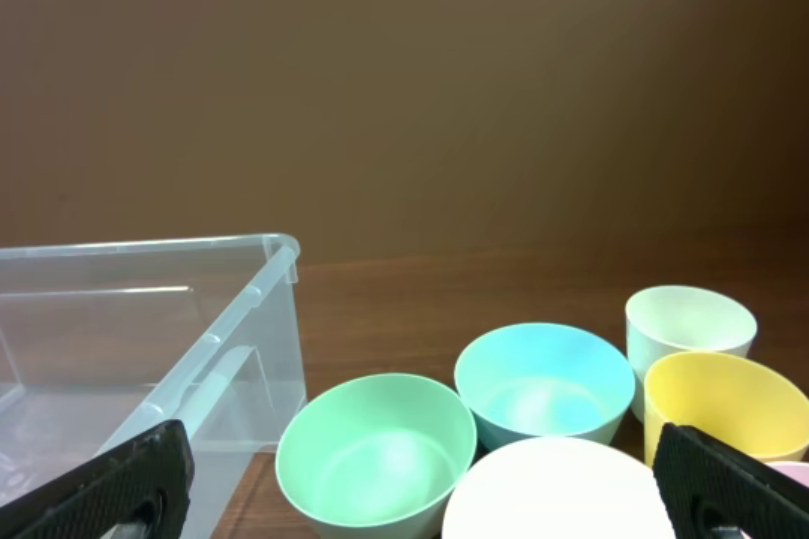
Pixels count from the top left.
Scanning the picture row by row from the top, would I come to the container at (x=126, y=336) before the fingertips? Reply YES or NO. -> YES
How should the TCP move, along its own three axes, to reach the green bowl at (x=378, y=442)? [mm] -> left 42 mm, down 182 mm, forward 187 mm
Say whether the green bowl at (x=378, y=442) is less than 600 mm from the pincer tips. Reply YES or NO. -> YES
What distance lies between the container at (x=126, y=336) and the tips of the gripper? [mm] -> about 406 mm
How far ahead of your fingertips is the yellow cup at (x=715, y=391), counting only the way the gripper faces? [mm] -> about 153 mm
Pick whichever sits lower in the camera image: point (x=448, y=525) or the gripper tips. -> point (x=448, y=525)
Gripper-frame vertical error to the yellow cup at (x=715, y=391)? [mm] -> down 110 mm
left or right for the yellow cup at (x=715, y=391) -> right
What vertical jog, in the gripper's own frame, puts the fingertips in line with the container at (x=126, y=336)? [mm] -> down 150 mm
